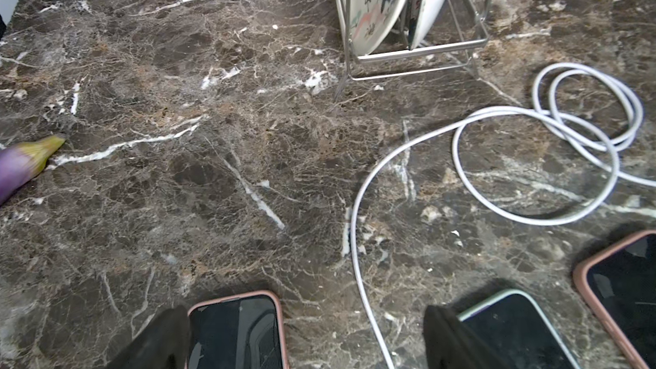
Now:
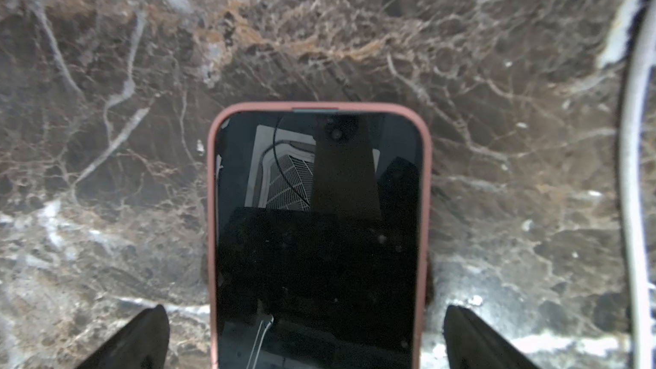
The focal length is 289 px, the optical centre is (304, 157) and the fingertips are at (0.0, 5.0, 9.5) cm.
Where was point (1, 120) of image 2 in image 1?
[72, 337]
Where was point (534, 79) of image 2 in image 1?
[320, 266]
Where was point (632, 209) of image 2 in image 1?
[372, 316]
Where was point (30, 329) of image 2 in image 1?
out of view
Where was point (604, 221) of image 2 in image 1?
[365, 324]
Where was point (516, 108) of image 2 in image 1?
[317, 279]
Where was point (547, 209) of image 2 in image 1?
[340, 324]
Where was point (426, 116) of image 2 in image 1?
[280, 291]
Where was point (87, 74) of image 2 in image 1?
[124, 302]
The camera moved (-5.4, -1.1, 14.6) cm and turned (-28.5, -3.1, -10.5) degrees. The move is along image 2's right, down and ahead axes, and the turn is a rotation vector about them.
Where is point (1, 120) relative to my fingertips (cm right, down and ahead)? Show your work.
Same point in image 1: (72, 337)
Lens distortion: small
With the camera's turn undone = (72, 337) rotated by (28.5, 3.1, 10.5) degrees = (110, 137)
Disparity in x = 110 - 1 = 109 px
Pixels from centre = 110 - 304 = -194 px
Depth = (focal length · move right - pixels from centre · move ahead) / disparity = (289 · (-5.4) - (-194) · 14.6) / 109 = (-1560.6 - (-2832.4)) / 109 = 1271.8 / 109 = 11.7 cm
Right of the camera = (x - centre x) · depth / focal length = (1 - 304) · 11.7 / 289 = -12.3 cm
Down from the camera = (y - centre y) · depth / focal length = (120 - 157) · 11.7 / 289 = -1.5 cm
Offset = (right, down, depth) - fingertips = (-12.3, -1.5, 11.7) - (0.0, 5.0, 9.5) = (-12.3, -6.5, 2.2) cm
If I closed now, would that point be between the fingertips? no
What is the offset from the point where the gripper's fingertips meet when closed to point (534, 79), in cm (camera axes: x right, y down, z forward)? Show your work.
Same point in image 1: (320, 266)
Lens distortion: small
With the camera's turn undone = (320, 266) rotated by (28.5, 3.1, 10.5) degrees = (328, 121)
Disparity in x = 328 - 534 = -206 px
Pixels from centre = 328 - 304 = 24 px
Depth = (focal length · move right - pixels from centre · move ahead) / disparity = (289 · (-5.4) - 24 · 14.6) / (-206) = (-1560.6 - 350.4) / (-206) = -1911 / (-206) = 9.3 cm
Right of the camera ≈ 7.4 cm
Down from the camera ≈ -2.3 cm
Offset = (right, down, depth) - fingertips = (7.4, -2.3, 9.3) - (0.0, 5.0, 9.5) = (7.4, -7.3, -0.2) cm
If I closed now, would that point be between the fingertips? no
